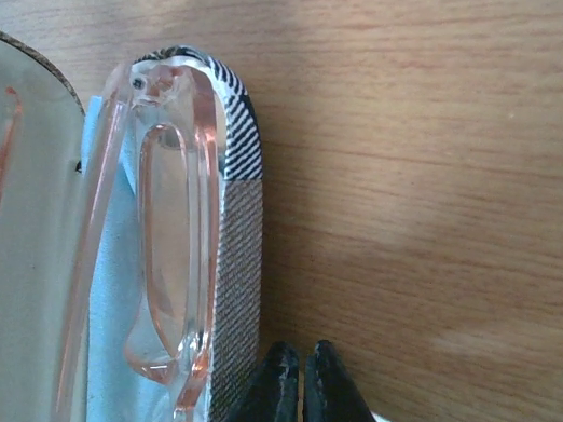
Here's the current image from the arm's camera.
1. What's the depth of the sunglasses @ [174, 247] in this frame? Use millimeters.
91 mm.
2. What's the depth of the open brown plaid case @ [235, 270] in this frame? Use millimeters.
77 mm.
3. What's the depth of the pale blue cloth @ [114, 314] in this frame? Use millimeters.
98 mm.
